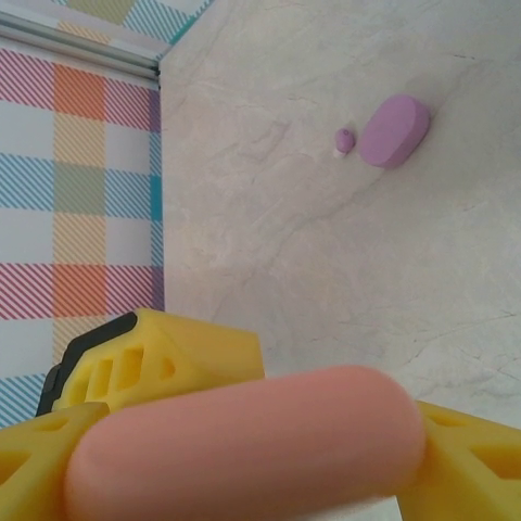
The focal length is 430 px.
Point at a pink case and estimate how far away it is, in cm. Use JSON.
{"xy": [401, 122], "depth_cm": 32.9}
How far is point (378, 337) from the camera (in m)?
0.37
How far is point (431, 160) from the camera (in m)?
0.33
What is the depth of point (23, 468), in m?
0.06
